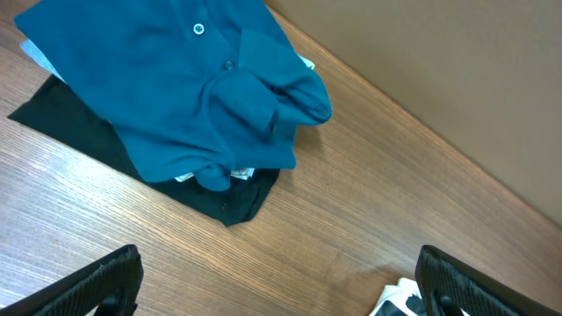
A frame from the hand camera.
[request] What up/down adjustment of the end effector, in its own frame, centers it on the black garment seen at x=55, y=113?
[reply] Go 23 mm down.
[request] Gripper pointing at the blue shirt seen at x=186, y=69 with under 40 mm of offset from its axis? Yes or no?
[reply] no
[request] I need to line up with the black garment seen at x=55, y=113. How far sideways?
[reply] Close to 256 mm to the left.
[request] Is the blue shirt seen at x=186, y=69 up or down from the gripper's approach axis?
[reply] Move up.
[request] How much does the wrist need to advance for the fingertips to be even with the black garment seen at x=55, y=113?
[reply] Still 239 mm.
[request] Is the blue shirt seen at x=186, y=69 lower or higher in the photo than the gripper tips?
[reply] The blue shirt seen at x=186, y=69 is higher in the photo.
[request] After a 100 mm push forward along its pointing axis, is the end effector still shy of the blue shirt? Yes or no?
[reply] yes
